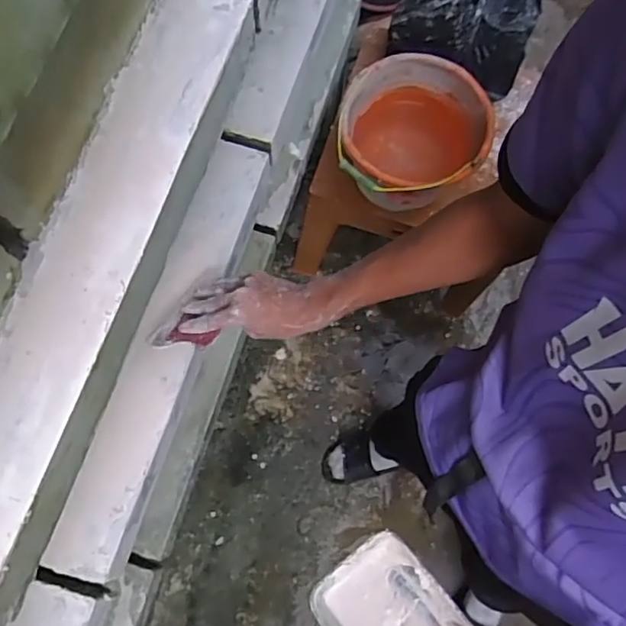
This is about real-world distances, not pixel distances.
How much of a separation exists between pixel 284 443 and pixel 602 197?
1.256 m

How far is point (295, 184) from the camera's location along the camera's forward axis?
113.1cm

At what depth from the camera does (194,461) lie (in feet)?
3.188

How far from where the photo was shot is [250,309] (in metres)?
0.626

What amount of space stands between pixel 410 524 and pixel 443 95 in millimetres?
998

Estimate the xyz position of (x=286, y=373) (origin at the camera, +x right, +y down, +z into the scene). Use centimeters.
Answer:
(-7.0, 16.1, 151.1)

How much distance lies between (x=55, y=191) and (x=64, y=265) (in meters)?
0.066

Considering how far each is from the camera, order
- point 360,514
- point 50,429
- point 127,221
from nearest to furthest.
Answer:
1. point 50,429
2. point 127,221
3. point 360,514

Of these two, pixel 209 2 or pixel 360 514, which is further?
pixel 360 514

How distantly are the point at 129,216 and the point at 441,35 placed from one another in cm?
87.7

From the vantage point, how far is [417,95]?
1119 mm

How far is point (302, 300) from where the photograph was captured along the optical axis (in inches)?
25.03

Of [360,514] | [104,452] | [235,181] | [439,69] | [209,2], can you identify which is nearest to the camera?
[209,2]

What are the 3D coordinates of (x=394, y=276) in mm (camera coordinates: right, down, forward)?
(84, -37, 587)

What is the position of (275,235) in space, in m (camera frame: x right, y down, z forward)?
(-0.073, -0.150, 1.100)

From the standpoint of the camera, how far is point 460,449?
0.538 metres

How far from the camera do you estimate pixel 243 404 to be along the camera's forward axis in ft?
4.861

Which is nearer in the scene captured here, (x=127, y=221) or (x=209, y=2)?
(x=127, y=221)

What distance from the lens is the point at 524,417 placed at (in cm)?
46.9

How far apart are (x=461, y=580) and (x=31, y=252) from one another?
1246mm

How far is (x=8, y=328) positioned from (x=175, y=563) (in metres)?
1.079

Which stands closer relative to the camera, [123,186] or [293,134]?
[123,186]

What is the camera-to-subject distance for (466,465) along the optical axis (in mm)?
534
